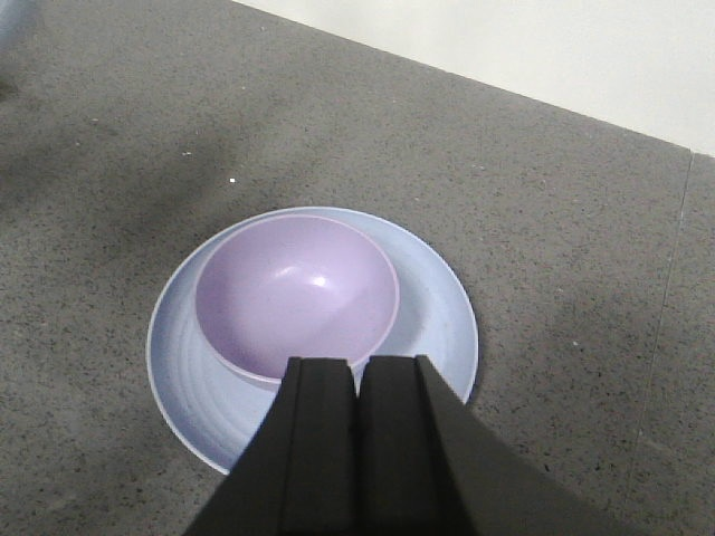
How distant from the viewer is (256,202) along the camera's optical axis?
49.4 centimetres

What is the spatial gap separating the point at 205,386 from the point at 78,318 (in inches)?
4.55

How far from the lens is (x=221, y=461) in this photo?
1.078 feet

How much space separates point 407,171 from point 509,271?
142mm

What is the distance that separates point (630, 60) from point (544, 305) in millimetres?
282

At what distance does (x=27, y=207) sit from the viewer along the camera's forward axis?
1.553 ft

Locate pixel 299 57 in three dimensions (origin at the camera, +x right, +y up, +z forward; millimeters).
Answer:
(-68, 225, 654)

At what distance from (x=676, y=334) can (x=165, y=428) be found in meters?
0.376

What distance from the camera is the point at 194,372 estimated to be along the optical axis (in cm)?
37.3

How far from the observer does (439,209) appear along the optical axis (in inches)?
19.68

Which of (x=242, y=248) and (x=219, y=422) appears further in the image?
(x=242, y=248)

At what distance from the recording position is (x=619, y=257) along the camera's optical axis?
18.80 inches

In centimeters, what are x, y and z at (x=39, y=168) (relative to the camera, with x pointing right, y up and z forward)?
(-28.7, 7.4, 50.5)

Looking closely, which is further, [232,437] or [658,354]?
[658,354]

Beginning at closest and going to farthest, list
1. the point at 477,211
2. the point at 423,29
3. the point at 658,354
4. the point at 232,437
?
the point at 232,437
the point at 658,354
the point at 477,211
the point at 423,29

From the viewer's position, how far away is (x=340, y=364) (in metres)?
0.107

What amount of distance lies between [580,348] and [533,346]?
35mm

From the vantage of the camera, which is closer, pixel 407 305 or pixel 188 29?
pixel 407 305

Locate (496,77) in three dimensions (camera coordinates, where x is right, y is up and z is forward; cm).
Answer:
(15.5, 19.4, 62.9)

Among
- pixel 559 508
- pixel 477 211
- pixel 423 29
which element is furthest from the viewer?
pixel 423 29

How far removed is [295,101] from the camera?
0.596 metres

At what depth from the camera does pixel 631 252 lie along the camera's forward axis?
0.481 m

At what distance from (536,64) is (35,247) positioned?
51.1 cm
